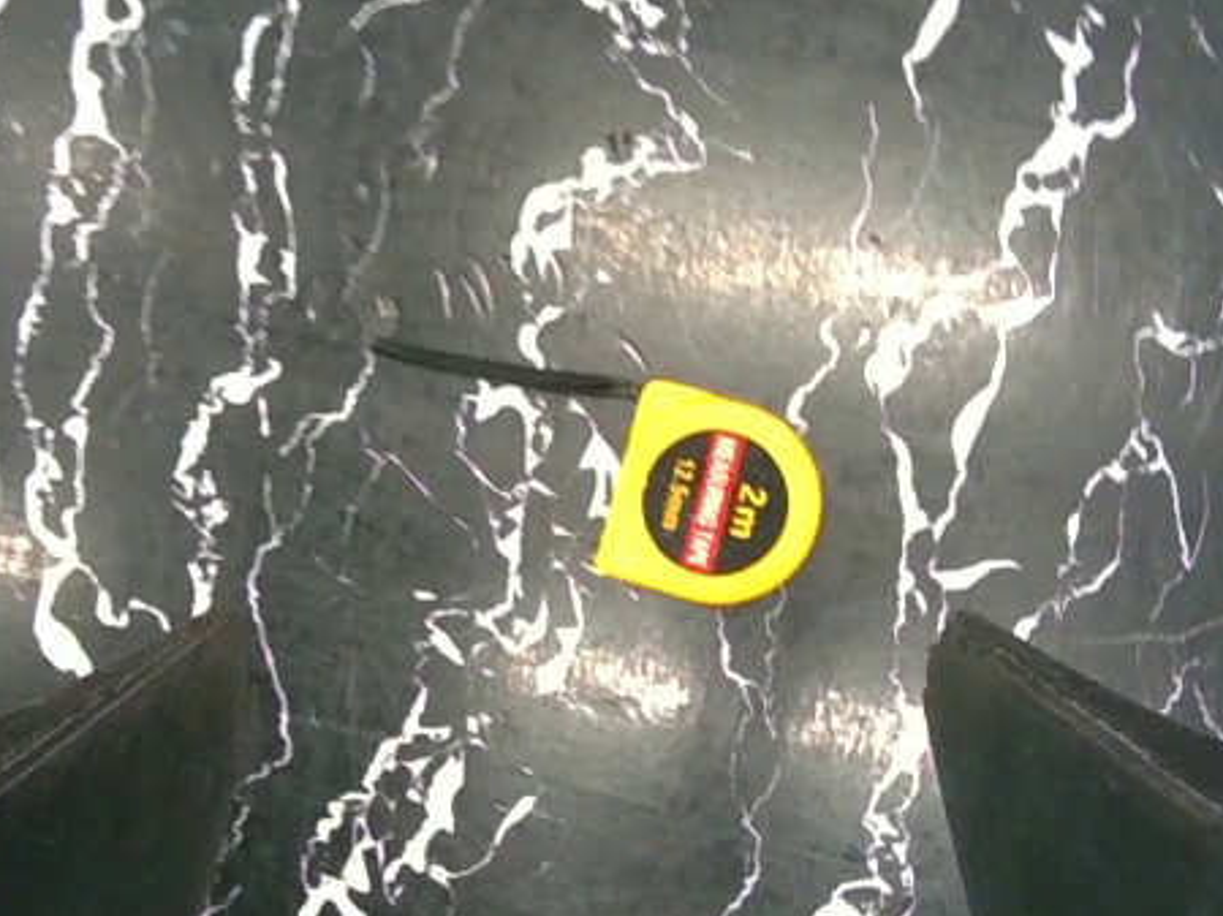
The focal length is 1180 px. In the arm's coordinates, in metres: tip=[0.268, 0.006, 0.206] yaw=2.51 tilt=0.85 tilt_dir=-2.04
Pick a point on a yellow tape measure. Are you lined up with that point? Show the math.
Yellow tape measure: at (710, 490)
Going straight down, the gripper lands at: (696, 528)
Error right in the image ~ 0.005 m
Error up in the image ~ 0.011 m
Image right, in the arm's axes = (cos(yaw), sin(yaw)) = (cos(2.51), sin(2.51)) = (-0.807, 0.590)
Image up, in the arm's axes = (-sin(yaw), cos(yaw)) = (-0.590, -0.807)
Move = error right * image right + error up * image up = 0.005 * (-0.807, 0.590) + 0.011 * (-0.590, -0.807) = (-0.011, -0.006) m
Goal = tip + move = (0.268, 0.006) + (-0.011, -0.006) = (0.257, 0.000) m
Distance to move = sqrt((-0.011)**2 + (-0.006)**2) = 0.013 m
Lined up (within 0.02 m)? 0.013 < 0.02, so yes
